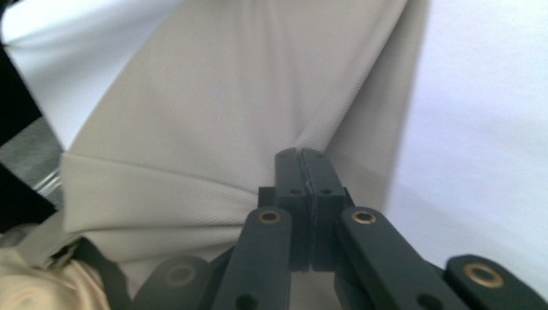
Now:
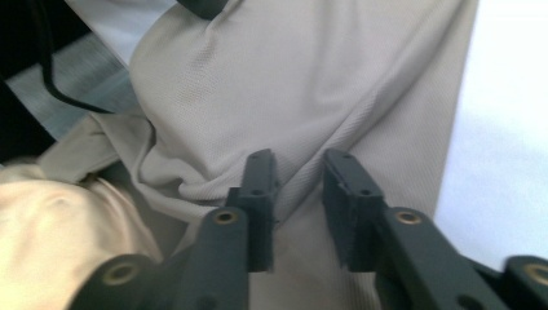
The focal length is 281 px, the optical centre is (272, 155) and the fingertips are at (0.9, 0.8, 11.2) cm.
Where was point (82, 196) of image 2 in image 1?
[49, 293]
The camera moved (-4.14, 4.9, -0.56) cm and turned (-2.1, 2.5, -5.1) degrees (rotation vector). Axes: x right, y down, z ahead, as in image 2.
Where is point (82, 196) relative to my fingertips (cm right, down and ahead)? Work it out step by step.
Match in image 1: (49, 293)
Lens distortion: small
With the camera's turn undone = (49, 293) rotated by (2.1, -2.5, 5.1) degrees = (21, 264)
Parallax in y = 264 - 196 = 68 px
Pixels from centre = 264 - 155 = 109 px
Depth = (focal length * move down - pixels from centre * move ahead) / parallax = (281 * 4.9 - 109 * (-0.56)) / 68 = (1376.9 - (-61.04)) / 68 = 1437.94 / 68 = 21.1 cm
Right of the camera: about -14.4 cm
Down from the camera: about 3.1 cm
From the fingertips = (right, down, depth) - fingertips = (-14.4, 3.1, 21.1) - (0.9, 0.8, 11.2) = (-15.3, 2.3, 9.9) cm
Would closing now pinch that exact spot? no
